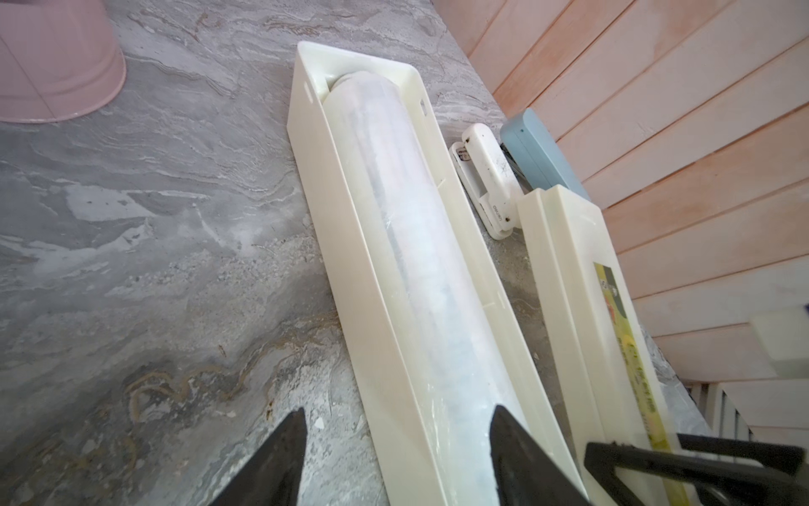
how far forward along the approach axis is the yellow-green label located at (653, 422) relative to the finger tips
5.2 cm.
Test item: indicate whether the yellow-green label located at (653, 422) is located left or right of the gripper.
Right.
